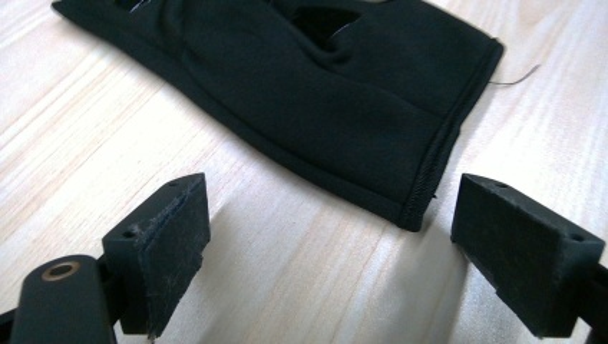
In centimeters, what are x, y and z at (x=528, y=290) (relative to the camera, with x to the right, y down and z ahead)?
(5.0, 2.6, 6.8)

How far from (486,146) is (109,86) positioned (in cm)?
15.6

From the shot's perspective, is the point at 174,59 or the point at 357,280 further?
the point at 174,59

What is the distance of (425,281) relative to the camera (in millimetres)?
101

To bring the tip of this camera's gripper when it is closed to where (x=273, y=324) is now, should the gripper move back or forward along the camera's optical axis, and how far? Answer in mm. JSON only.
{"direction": "back", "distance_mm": 18}

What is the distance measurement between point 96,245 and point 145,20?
0.094m

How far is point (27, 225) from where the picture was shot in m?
0.108

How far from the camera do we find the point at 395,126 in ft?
0.368

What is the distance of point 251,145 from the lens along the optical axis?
11.9cm

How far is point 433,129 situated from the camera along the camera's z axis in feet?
0.373

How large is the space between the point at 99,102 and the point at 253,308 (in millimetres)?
104

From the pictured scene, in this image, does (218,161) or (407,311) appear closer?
(407,311)

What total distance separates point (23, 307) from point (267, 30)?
116mm

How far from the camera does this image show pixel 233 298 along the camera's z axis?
0.099 m

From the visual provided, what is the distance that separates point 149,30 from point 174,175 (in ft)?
0.216

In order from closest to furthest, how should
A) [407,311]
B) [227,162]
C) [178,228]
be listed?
[178,228] < [407,311] < [227,162]

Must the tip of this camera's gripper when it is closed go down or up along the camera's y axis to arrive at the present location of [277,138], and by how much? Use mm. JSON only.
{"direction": "up", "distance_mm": 20}

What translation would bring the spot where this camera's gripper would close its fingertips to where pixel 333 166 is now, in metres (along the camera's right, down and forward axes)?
(0.001, -0.009, -0.004)

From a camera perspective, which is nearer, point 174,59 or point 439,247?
point 439,247

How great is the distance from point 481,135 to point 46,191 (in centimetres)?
16.6

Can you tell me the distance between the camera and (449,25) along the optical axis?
0.134 meters

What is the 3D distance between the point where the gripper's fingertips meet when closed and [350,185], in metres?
0.009

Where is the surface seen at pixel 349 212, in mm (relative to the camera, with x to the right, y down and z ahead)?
(16, 14, 110)

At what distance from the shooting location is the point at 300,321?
0.096 meters

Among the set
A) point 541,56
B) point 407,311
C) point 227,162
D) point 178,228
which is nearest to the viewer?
point 178,228

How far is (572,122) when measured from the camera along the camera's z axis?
12.5 cm

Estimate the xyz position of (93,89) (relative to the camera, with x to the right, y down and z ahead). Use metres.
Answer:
(-0.089, -0.035, 0.131)
